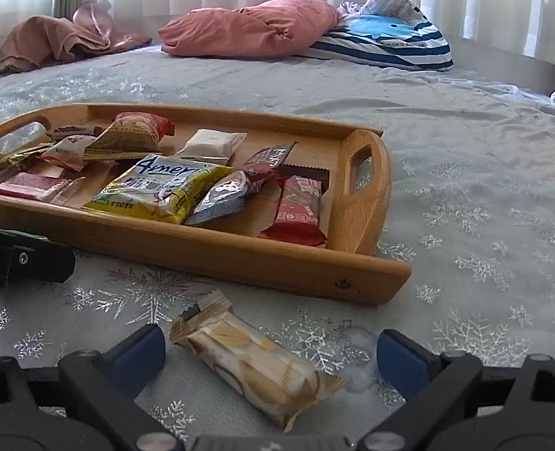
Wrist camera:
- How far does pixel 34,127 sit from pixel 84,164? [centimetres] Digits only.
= 17.0
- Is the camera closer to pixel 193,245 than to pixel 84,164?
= yes
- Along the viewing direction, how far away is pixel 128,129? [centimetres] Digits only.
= 29.2
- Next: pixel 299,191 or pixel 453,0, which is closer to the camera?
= pixel 299,191
